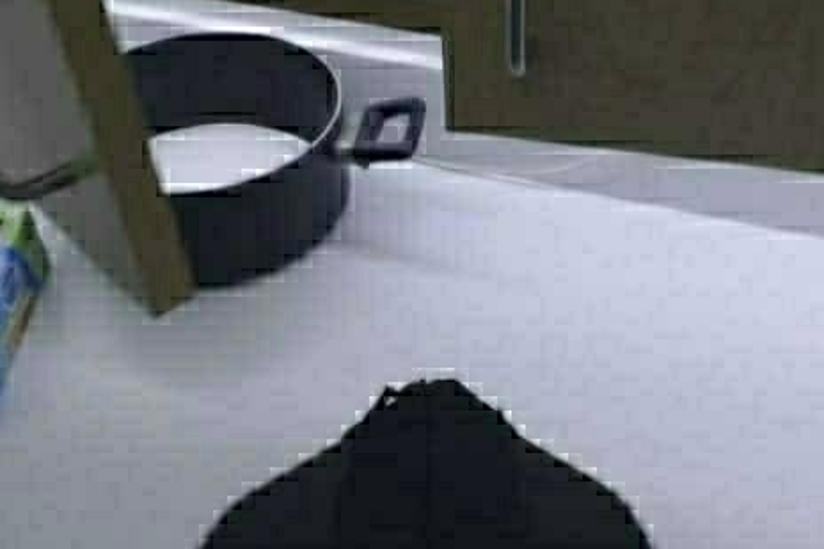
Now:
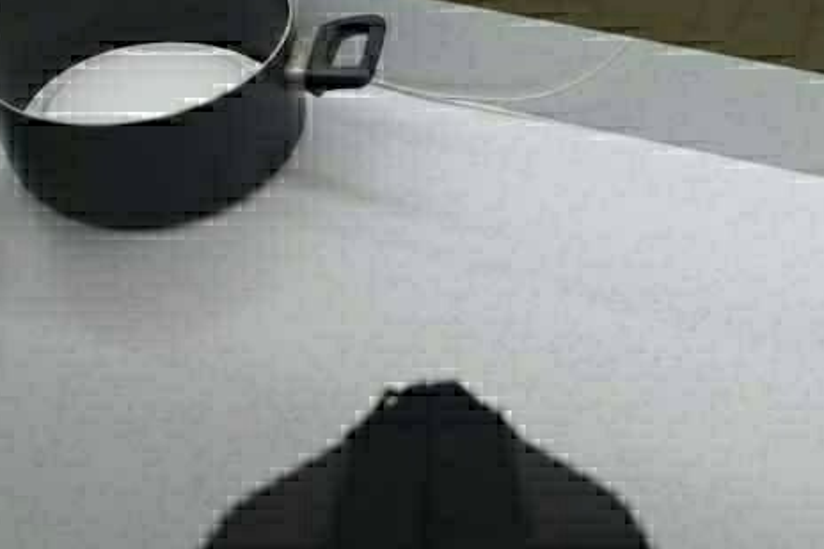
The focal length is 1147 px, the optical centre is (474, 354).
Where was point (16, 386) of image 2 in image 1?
[89, 426]
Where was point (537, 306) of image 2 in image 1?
[566, 354]
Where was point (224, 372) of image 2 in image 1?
[279, 413]
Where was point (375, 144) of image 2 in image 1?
[414, 213]
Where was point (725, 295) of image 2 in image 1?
[739, 344]
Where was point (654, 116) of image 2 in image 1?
[670, 183]
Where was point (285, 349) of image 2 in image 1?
[334, 393]
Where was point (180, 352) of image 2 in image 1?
[238, 396]
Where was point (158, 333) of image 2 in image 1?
[218, 379]
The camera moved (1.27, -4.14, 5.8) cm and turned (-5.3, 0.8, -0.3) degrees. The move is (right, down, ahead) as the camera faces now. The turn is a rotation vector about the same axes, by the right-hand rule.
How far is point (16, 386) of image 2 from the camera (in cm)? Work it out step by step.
Same point in image 1: (89, 426)
Lens distortion: small
Corrected for the turn = (89, 426) rotated by (5.3, -0.8, 0.3) degrees = (72, 318)
Shift in y = 318 − 386 = -68 px
Pixels from centre = 318 − 354 = -36 px
Depth = (focal length × move down − pixels from centre × move ahead) ÷ shift = (1147 × (-4.14) − (-36) × 5.8) ÷ (-68) = (-4748.58 − (-208.8)) ÷ (-68) = -4539.78 ÷ (-68) = 66.8 cm
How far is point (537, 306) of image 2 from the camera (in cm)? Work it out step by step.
Same point in image 1: (566, 354)
Lens distortion: small
Corrected for the turn = (566, 354) rotated by (5.3, -0.8, 0.3) degrees = (551, 248)
Shift in y = 248 − 306 = -58 px
Pixels from centre = 248 − 354 = -106 px
Depth = (focal length × move down − pixels from centre × move ahead) ÷ shift = (1147 × (-4.14) − (-106) × 5.8) ÷ (-58) = (-4748.58 − (-614.8)) ÷ (-58) = -4133.78 ÷ (-58) = 71.3 cm
